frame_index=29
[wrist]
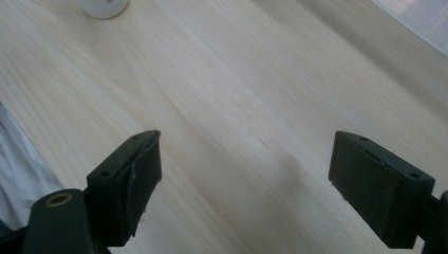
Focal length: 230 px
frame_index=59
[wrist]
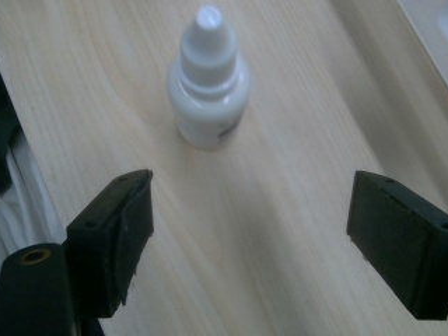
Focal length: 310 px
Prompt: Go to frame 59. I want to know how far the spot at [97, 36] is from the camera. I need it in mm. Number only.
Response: 160

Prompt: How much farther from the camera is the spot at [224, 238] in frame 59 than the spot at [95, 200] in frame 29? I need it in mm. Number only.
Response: 88

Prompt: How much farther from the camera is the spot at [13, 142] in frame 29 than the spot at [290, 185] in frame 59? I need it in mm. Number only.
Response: 50

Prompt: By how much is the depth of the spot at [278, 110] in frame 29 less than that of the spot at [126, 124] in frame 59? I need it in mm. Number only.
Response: 22

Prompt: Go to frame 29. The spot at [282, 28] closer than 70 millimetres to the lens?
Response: no

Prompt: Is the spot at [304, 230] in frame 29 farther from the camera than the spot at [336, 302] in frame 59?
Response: no

